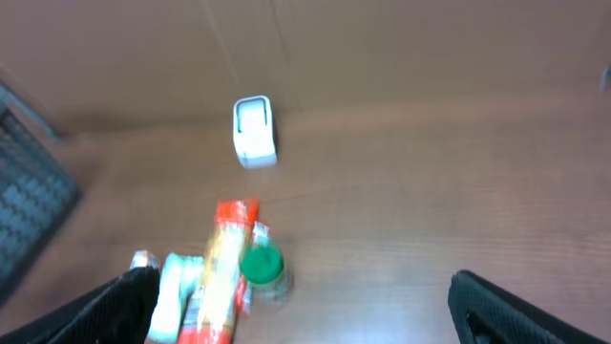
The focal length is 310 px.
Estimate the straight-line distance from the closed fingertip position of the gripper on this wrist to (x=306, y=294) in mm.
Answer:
434

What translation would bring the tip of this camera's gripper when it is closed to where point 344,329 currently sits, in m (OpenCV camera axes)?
(0.061, 0.198, 0.358)

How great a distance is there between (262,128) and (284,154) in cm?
7.8

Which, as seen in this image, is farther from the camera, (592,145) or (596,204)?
(592,145)

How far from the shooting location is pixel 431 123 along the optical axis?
0.68 metres

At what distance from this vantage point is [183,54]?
2.378 ft

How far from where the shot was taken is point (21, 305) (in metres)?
0.60

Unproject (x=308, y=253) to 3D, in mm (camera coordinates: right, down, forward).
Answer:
(11, 145, 543)

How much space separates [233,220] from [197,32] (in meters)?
0.42

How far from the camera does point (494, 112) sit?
0.66 metres

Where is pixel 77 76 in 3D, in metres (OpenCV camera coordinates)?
(-0.601, -0.250, 0.819)

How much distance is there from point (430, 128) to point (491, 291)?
652 millimetres

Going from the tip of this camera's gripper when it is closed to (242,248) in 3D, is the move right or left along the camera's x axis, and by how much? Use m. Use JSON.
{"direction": "left", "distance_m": 0.106}

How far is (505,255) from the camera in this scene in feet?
1.54

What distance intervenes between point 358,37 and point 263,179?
0.36 meters

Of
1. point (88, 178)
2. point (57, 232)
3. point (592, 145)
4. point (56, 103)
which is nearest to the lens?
point (592, 145)

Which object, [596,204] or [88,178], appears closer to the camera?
[596,204]

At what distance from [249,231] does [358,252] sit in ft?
0.66

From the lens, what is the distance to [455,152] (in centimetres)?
61.6

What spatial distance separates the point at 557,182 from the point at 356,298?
40.1cm

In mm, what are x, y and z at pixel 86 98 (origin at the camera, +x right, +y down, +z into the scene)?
(-619, -205, 878)

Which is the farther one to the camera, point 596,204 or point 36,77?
point 36,77

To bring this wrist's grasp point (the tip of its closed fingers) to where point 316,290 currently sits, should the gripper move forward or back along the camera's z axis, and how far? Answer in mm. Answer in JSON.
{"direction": "forward", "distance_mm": 403}

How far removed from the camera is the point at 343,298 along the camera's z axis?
481 millimetres

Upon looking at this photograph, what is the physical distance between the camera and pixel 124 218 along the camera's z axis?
69.4 cm

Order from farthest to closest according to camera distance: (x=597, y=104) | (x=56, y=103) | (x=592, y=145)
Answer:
(x=56, y=103) > (x=597, y=104) > (x=592, y=145)

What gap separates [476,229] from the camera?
0.51 meters
